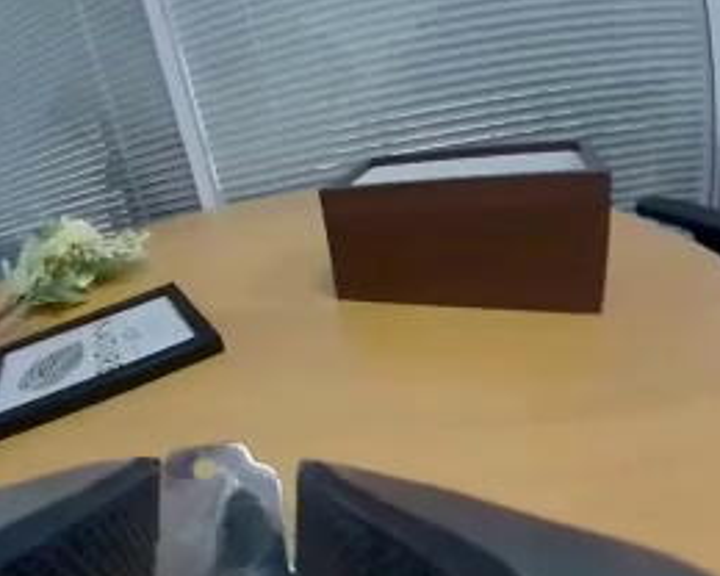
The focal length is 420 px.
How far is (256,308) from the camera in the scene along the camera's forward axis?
36.3cm

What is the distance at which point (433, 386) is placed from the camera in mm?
249

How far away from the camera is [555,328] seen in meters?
0.285

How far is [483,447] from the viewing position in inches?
8.05

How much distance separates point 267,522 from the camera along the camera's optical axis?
0.140 metres

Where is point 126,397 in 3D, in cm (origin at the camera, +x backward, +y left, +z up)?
(-25.7, 15.8, -8.1)

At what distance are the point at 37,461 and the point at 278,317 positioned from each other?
0.694ft

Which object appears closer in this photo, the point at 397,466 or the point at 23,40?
the point at 397,466

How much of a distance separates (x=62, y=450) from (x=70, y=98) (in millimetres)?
830

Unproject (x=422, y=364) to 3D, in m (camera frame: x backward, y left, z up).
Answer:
(-0.270, -0.039, -0.047)

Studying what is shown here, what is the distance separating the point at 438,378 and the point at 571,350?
0.085 metres

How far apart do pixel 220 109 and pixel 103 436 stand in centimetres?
69.7

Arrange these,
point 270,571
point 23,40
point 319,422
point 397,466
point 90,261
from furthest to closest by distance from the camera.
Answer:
1. point 23,40
2. point 90,261
3. point 319,422
4. point 397,466
5. point 270,571

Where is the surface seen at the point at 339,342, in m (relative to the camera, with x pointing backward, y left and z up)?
(-0.301, 0.014, -0.038)

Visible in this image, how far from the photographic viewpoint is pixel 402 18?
0.689 metres

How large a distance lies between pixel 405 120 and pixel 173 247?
0.486 m

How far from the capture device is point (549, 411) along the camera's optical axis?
219mm

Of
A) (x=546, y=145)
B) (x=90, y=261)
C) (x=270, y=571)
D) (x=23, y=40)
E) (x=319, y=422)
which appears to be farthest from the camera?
(x=23, y=40)

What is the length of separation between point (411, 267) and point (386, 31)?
1.905 ft

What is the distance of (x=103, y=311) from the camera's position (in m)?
0.364

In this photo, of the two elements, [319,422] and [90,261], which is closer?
[319,422]

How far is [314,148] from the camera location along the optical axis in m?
0.785
